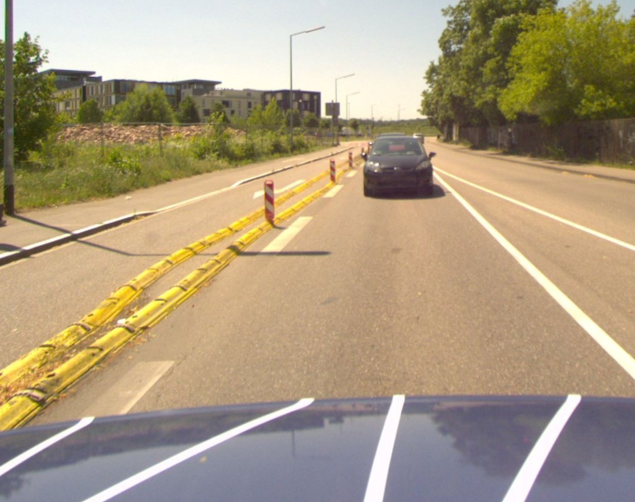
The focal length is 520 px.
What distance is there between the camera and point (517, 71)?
28320 millimetres

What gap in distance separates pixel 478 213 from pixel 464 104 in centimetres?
3521

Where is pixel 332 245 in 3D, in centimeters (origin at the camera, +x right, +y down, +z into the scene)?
(29, -11, 788)

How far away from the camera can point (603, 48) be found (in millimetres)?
22728

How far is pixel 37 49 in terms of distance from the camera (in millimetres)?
20683

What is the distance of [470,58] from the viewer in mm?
32354

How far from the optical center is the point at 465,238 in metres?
7.81

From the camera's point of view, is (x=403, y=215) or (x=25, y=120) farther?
(x=25, y=120)

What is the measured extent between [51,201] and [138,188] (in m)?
3.12

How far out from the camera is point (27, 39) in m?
20.0

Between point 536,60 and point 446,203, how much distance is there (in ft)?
55.3

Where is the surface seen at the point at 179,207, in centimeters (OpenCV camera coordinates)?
(-305, -108, 1270)

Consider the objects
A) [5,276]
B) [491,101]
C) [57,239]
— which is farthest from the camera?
[491,101]

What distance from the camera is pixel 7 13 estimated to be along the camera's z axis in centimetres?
978

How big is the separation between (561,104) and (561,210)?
15911 millimetres

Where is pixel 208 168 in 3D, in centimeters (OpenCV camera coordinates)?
(-401, -327, 2073)

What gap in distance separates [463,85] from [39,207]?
2856 cm

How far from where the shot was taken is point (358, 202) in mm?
12397

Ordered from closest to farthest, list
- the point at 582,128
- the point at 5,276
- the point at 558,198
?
the point at 5,276 < the point at 558,198 < the point at 582,128

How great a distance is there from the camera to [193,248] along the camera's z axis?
8.31 m

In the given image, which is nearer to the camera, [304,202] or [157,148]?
[304,202]

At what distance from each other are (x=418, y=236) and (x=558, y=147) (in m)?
22.2

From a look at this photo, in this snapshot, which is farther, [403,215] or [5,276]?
[403,215]
